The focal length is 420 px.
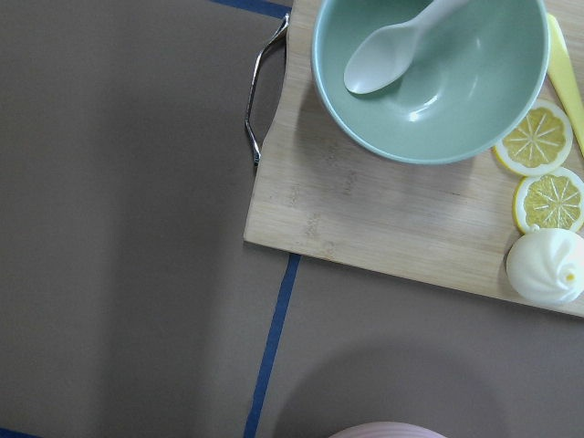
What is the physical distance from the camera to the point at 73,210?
337 millimetres

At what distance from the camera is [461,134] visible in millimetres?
271

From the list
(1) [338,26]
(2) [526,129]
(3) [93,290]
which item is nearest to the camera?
(1) [338,26]

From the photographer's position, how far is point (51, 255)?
340 mm

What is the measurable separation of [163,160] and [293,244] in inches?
4.80

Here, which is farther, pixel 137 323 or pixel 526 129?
pixel 137 323

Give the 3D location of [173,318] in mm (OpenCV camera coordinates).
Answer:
(-97, 82, 344)

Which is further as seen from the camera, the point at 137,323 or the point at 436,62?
the point at 137,323

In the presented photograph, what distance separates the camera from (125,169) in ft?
1.09

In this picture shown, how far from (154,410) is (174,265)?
0.12 meters

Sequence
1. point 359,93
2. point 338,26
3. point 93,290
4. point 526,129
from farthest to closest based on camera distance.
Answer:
point 93,290, point 526,129, point 359,93, point 338,26

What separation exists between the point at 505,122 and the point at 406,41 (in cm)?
8.1

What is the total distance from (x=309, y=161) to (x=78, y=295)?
21.6 centimetres

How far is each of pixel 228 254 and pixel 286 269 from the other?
0.05m

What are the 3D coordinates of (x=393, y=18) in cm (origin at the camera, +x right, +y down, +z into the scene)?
(6.9, -13.6, 28.7)

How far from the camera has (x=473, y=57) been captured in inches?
11.17

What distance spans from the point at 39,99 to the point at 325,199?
9.31 inches

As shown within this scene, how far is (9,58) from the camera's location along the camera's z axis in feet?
1.07

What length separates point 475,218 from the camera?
0.33 m

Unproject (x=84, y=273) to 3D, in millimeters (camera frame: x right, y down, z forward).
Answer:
(-169, 45, 341)

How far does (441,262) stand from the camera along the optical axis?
13.05 inches

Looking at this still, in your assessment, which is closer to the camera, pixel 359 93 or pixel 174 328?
pixel 359 93

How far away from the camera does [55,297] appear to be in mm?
343
